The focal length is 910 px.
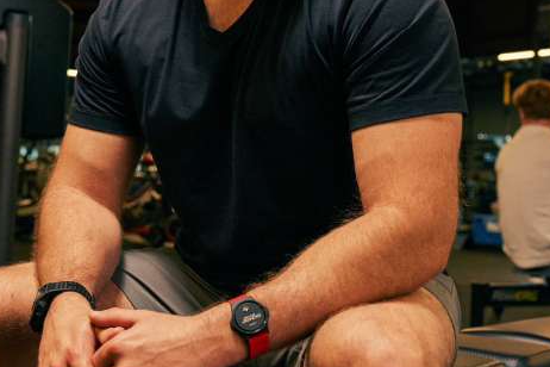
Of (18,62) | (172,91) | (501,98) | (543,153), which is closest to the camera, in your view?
(172,91)

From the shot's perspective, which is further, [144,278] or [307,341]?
[144,278]

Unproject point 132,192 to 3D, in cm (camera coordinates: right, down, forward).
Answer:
(-123, 8, 777)

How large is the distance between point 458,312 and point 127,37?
575 mm

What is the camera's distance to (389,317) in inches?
36.7

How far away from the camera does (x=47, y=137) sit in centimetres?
223

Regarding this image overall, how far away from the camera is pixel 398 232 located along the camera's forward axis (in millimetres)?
994

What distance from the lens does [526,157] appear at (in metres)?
3.76

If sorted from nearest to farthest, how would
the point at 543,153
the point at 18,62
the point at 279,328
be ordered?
the point at 279,328, the point at 18,62, the point at 543,153

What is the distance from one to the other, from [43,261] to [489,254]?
742 cm

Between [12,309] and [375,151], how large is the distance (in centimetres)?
47

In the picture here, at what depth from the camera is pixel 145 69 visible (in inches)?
48.1

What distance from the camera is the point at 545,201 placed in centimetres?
366

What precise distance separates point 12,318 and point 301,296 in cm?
36

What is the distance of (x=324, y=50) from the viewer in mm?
1100

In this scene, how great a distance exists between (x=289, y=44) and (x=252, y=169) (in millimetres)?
164

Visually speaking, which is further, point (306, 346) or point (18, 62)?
point (18, 62)

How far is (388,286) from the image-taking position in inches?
39.7

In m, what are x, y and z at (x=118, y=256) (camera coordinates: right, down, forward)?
(-0.22, 0.10, 1.24)

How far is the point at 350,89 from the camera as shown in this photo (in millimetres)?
1089

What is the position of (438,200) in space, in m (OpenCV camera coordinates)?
(0.18, 0.02, 1.03)

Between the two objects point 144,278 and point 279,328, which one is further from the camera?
point 144,278

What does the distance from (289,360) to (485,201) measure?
863 cm
